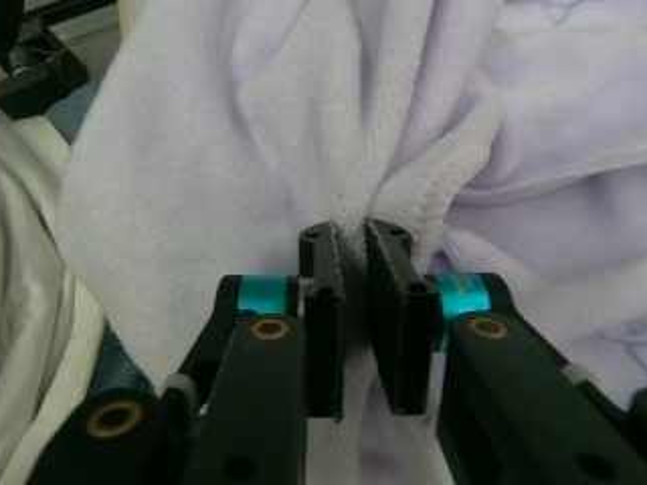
The photo places the surface at (381, 354) at a depth of 94 mm.
The estimated distance from the surface at (172, 257) to the surface at (561, 47) is 165 mm.
The distance between the lens and the surface at (172, 257) is 147 mm.
Taking depth into account, the surface at (482, 75) and the surface at (362, 120) are 55 mm apart.
In this image, the depth of the surface at (482, 75) is roughly 164 mm.
Along the camera's viewing axis, the surface at (561, 47) is 172 mm out.
